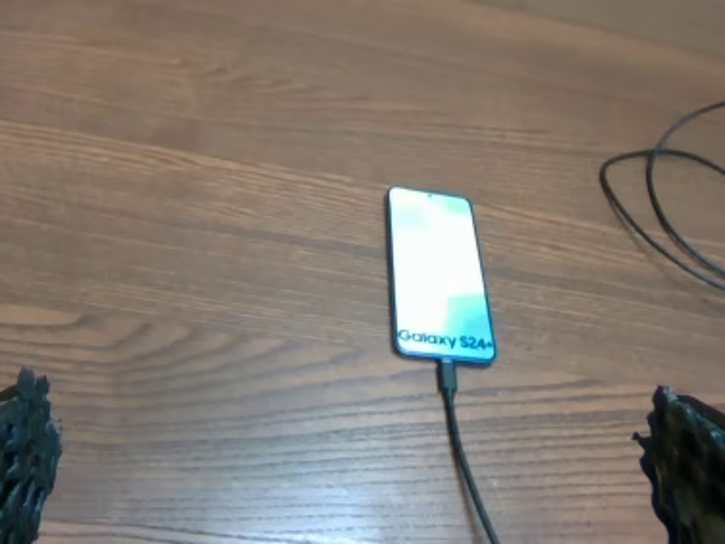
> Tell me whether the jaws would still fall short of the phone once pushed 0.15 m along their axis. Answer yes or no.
Yes.
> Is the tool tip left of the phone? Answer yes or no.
Yes.
